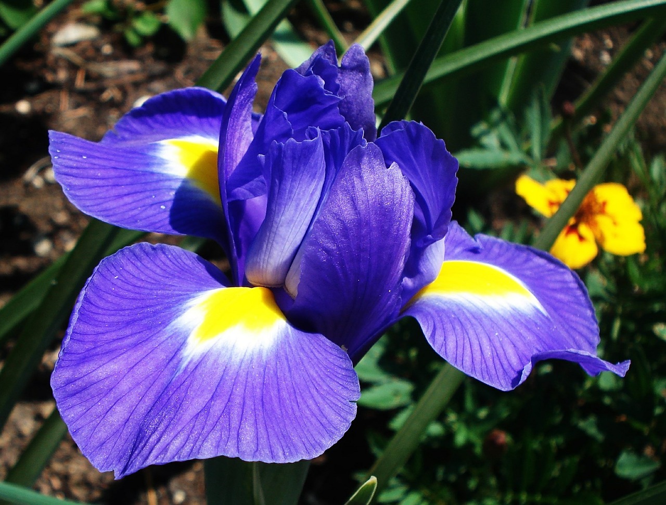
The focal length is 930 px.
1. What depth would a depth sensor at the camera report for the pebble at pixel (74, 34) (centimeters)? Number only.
42.1
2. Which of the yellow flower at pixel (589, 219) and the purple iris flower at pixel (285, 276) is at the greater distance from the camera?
yellow flower
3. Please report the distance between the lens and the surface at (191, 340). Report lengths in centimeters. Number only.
14.7
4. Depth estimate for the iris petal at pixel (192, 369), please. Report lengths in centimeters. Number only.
14.4
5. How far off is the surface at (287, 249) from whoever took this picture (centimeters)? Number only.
15.6
